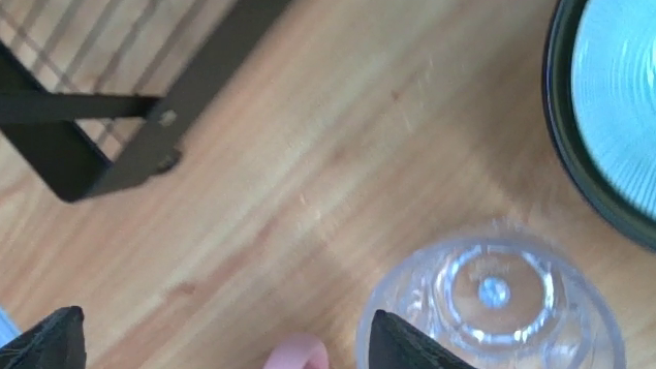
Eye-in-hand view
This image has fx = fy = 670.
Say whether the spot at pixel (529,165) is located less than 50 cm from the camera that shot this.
yes
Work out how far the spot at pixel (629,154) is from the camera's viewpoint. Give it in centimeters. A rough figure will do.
23
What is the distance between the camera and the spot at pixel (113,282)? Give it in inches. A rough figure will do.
15
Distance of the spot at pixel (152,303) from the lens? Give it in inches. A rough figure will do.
14
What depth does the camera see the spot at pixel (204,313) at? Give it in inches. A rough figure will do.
14
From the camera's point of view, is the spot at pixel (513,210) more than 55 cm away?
no
